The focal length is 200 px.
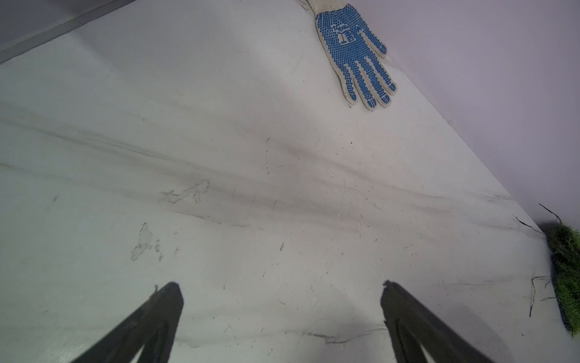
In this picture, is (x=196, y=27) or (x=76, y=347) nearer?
(x=76, y=347)

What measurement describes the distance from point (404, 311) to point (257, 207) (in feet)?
0.538

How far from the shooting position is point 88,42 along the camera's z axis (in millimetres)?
198

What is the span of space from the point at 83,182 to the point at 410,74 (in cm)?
53.3

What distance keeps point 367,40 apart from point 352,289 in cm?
38.5

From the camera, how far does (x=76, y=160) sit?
0.173 meters

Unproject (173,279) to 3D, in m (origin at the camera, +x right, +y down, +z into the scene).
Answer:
(-0.099, 0.084, 0.180)

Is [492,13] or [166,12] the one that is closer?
[166,12]

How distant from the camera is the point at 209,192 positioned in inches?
8.22

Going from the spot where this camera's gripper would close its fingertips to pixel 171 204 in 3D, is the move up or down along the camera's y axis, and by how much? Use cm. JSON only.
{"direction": "up", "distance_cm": 2.8}

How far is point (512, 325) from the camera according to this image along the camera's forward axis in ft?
1.140

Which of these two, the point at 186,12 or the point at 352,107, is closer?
the point at 186,12

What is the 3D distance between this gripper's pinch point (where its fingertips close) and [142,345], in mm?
55

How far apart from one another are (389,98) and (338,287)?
30.1 centimetres

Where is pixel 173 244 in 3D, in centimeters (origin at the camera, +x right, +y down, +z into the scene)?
(-10.2, 5.6, 18.6)

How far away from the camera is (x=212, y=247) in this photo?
19.8 cm

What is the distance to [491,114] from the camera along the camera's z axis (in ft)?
1.309

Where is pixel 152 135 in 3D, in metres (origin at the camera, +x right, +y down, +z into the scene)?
(-0.131, -0.039, 0.200)

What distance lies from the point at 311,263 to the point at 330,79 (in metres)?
0.253

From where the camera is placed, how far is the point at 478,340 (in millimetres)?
308

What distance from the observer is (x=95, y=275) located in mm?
161

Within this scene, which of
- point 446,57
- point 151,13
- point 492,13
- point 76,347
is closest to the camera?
point 76,347

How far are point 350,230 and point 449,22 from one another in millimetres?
374

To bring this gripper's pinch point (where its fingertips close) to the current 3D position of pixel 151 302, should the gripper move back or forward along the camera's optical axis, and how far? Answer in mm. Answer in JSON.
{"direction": "back", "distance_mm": 18}

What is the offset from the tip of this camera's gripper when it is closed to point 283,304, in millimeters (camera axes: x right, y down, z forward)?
(-2, 71, 116)

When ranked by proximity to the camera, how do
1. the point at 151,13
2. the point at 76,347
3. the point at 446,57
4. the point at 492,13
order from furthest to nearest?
the point at 446,57 > the point at 492,13 > the point at 151,13 > the point at 76,347

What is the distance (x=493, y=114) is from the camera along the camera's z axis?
39.7cm
